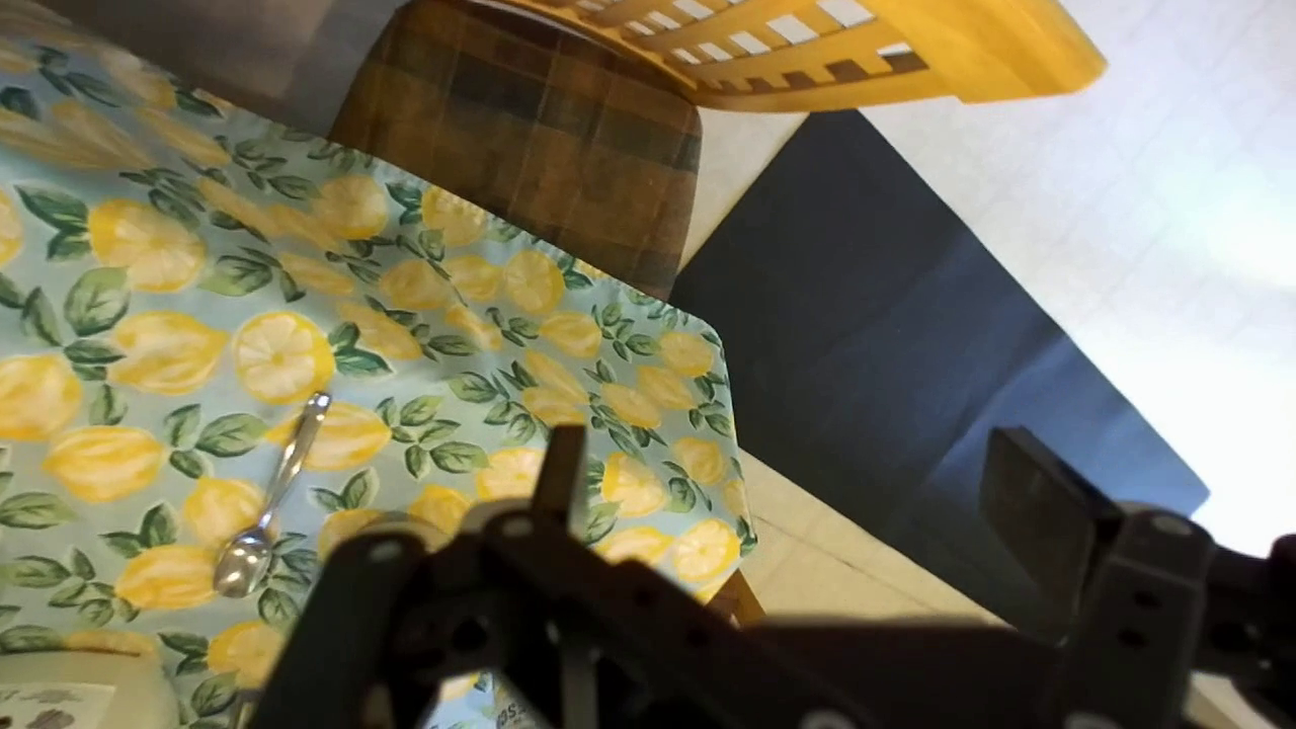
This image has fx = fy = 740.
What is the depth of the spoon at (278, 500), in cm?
66.4
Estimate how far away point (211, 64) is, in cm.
92.9
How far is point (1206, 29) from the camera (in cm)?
161.4
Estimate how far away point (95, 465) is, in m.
0.583
